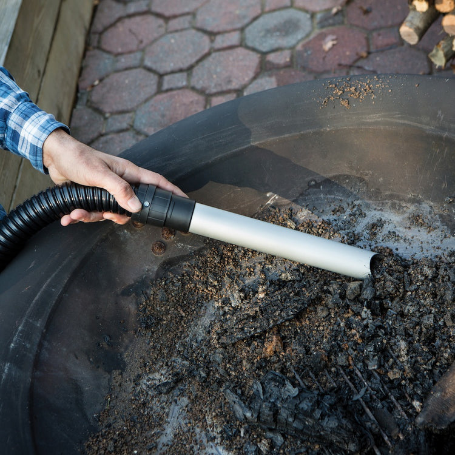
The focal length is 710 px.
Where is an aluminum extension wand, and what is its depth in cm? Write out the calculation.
Location: (250, 233)
Edges: (139, 198), (370, 266)
Apparent size = √((370 - 139)² + (266 - 198)²) = 241 px
Real size ≈ 36.0 cm
Distance = focal length × real size / apparent size = 710 × 36.0 / 241 = 106.1 cm
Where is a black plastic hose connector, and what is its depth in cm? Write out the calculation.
Location: (163, 208)
Edges: (136, 193), (190, 218)
Apparent size = √((190 - 136)² + (218 - 193)²) = 60 px
Real size ≈ 8.9 cm
Distance = focal length × real size / apparent size = 710 × 8.9 / 60 = 105.3 cm
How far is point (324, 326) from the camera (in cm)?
104.4
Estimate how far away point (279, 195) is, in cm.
114.3
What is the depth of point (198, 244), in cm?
113.4
